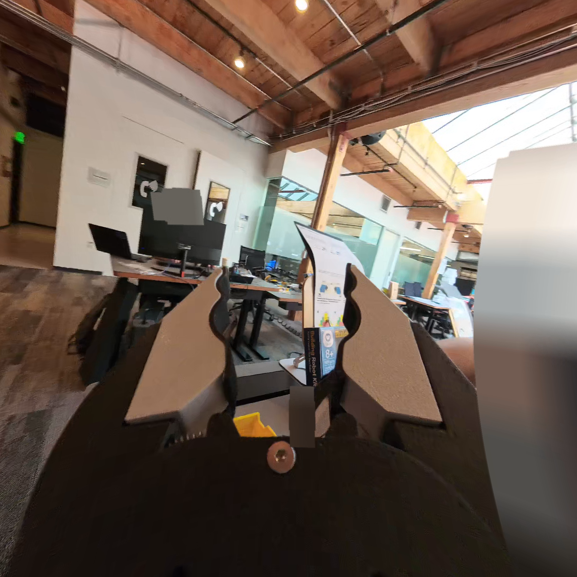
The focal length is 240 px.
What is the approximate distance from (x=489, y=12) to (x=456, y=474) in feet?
11.764

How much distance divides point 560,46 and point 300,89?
2.885 m

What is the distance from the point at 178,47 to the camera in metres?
3.156

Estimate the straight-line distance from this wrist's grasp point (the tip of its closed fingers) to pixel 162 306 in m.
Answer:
1.989

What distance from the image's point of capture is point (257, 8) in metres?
2.458

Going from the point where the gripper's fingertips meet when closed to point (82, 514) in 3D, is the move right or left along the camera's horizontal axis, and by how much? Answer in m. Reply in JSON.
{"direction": "left", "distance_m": 0.038}

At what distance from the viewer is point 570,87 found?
3973 mm

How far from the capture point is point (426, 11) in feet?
5.787

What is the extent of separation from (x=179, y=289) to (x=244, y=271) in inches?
31.41

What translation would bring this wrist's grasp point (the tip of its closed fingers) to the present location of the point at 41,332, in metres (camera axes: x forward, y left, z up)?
(1.799, 1.990, -0.369)

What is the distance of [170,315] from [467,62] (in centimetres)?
349.1

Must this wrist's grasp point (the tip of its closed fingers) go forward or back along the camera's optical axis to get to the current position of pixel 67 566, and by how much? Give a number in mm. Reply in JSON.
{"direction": "back", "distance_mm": 115}

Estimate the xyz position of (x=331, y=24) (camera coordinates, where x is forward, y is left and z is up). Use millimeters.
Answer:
(2528, -454, 2757)

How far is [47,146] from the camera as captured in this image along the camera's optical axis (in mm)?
4833

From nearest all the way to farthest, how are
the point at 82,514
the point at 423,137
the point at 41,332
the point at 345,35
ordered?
the point at 82,514 → the point at 41,332 → the point at 345,35 → the point at 423,137

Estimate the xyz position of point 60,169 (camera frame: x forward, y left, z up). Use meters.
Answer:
(4.849, 4.565, 2.381)

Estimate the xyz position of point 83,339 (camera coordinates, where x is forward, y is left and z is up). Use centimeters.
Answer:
(175.9, 149.0, -37.2)

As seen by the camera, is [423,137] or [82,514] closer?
[82,514]

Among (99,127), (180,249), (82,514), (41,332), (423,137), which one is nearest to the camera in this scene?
(82,514)

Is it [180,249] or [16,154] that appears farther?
[16,154]

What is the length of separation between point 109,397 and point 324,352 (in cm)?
59.3

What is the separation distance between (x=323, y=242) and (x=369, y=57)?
3.286 m

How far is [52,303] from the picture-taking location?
2499 millimetres

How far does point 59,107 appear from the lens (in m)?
4.778

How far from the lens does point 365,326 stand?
0.291 ft

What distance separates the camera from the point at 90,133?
3.356 metres

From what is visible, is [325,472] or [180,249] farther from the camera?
[180,249]
